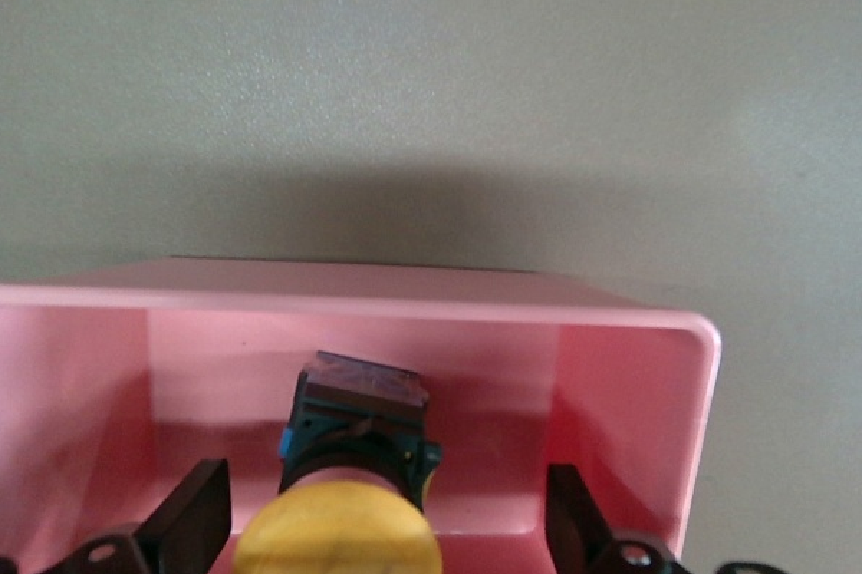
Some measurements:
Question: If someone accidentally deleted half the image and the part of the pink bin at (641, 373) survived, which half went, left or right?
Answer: left

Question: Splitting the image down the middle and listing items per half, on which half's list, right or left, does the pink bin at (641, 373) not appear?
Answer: left

